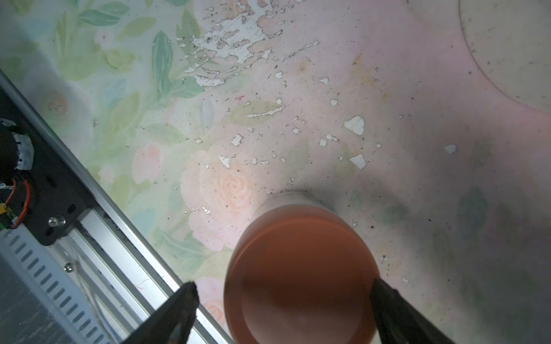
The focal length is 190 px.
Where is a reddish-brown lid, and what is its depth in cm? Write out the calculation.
Position in the image: (303, 271)
Edges: (227, 274), (378, 274)
Size in the image = 378 - 227 = 151 px
Physical size ≈ 7.3 cm
Depth = focal length × physical size / size in the image = 190 × 7.3 / 151 = 9.2 cm
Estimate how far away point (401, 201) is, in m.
0.204
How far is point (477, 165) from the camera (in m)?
0.200
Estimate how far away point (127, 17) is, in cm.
21.1
